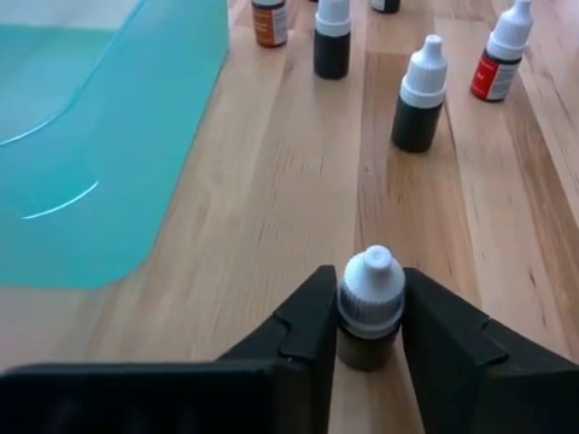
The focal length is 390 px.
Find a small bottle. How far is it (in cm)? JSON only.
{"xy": [508, 41], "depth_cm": 18.0}
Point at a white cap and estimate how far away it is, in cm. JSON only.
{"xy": [422, 91], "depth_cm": 15.4}
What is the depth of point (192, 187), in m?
0.160
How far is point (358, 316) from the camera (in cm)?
9.5
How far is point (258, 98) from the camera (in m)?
0.198
